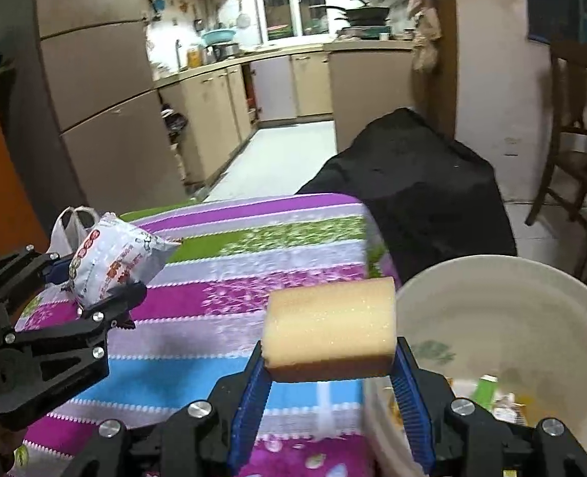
Prompt: wooden chair visible?
Response: yep

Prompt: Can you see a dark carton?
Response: nope

Prompt: Locate the white bucket and estimate the distance from the camera (inches). Answer "N/A" if you can't see it.
Response: (560, 304), 9 inches

Prompt: What's the depth to the yellow sponge block? Tell me briefly. Answer "N/A" if you can't see it.
Response: About 4 inches from the camera.

Prompt: What distance is the point at (521, 38) from the camera at? Tell me briefly.
Response: Maybe 35 inches.

Prompt: Guess how far the point at (518, 199) is from the lens. Answer in a sentence.
Response: The camera is 52 inches from the point at (518, 199).

